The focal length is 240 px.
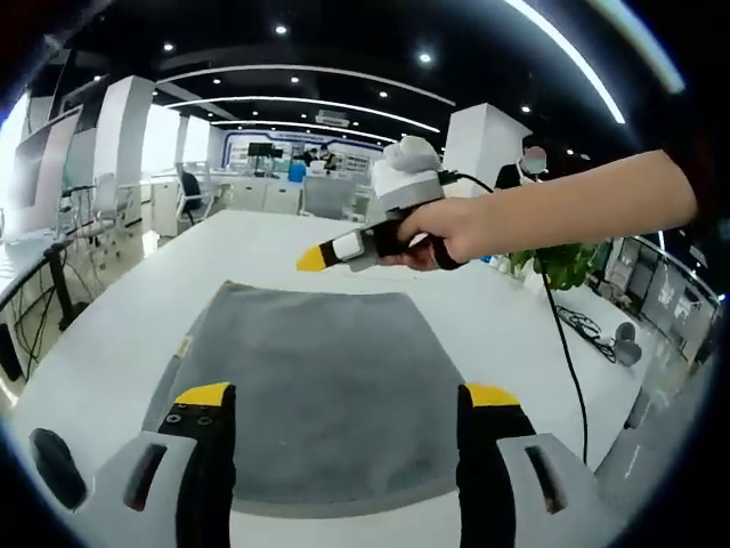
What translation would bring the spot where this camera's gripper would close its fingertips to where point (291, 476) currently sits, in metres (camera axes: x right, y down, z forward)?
(-0.051, 0.116, 0.023)

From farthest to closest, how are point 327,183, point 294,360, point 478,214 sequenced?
1. point 327,183
2. point 294,360
3. point 478,214

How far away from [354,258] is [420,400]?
0.183 m

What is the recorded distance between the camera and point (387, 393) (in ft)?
0.844

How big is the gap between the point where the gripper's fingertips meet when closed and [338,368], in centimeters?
17.1

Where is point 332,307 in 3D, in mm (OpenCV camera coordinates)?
(-40, 49, 410)

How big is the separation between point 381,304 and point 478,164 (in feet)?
11.163

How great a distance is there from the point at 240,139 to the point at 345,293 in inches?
265.40

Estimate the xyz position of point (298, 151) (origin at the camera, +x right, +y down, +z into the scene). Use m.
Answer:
(-1.441, -3.192, 5.361)

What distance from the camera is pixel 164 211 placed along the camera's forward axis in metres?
2.396

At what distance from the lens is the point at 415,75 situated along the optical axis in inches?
104.16

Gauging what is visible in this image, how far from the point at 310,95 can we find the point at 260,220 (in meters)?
4.921

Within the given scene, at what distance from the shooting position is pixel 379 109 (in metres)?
4.417

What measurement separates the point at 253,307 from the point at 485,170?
11.890 feet

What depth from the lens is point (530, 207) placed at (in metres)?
0.146

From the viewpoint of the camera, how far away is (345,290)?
0.480m

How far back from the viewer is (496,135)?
2681 mm

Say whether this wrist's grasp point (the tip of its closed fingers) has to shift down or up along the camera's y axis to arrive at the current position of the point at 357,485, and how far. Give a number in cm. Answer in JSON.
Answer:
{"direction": "down", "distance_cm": 12.5}

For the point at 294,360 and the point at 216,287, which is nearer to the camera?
the point at 294,360

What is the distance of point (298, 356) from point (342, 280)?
0.254 metres

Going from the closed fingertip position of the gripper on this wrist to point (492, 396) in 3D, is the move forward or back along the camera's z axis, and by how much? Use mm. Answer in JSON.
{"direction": "back", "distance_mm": 38}

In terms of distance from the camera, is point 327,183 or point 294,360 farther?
point 327,183

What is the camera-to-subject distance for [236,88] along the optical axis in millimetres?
3476

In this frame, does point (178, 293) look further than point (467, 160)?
No

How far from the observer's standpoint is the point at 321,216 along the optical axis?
2411 millimetres

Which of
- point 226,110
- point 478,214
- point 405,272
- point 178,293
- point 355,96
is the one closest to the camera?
point 478,214

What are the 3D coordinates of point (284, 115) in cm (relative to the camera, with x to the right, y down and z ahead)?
(-184.7, -422.3, 505.8)
